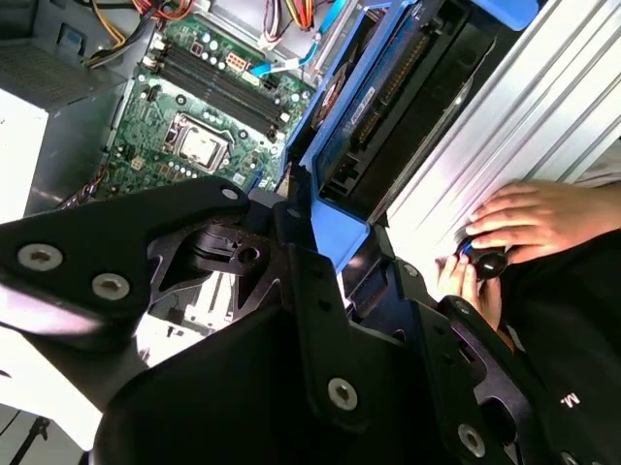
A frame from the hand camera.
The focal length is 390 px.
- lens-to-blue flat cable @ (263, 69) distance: 355 mm
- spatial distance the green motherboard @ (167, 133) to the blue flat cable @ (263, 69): 143 mm
